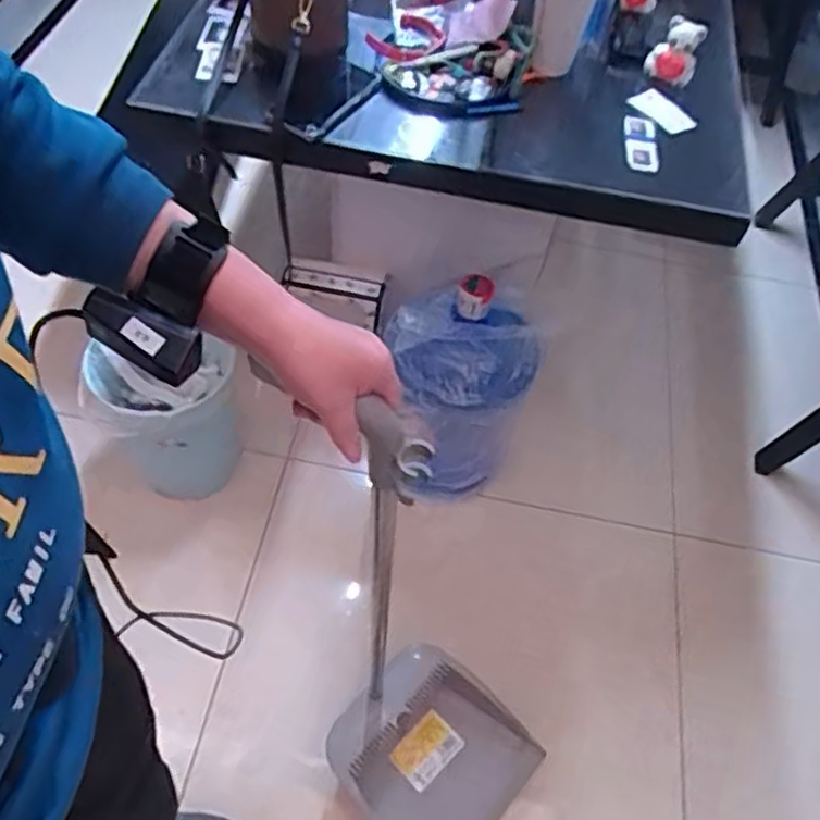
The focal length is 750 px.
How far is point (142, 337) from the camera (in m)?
0.42
